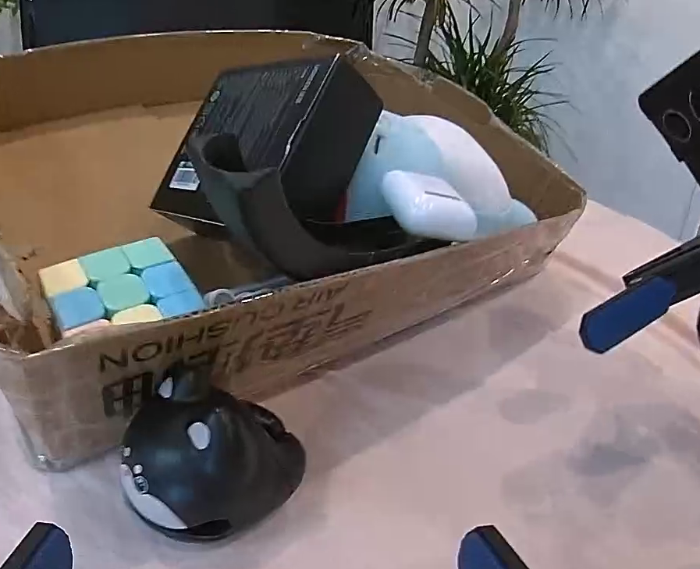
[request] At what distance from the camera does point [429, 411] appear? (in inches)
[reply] 11.5 inches.
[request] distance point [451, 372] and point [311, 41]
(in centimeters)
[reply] 40.2 centimeters.
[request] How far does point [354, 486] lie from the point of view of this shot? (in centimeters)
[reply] 23.4 centimeters.
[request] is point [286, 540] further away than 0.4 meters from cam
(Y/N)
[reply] N.
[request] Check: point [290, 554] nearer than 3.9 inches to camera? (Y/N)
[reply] N.
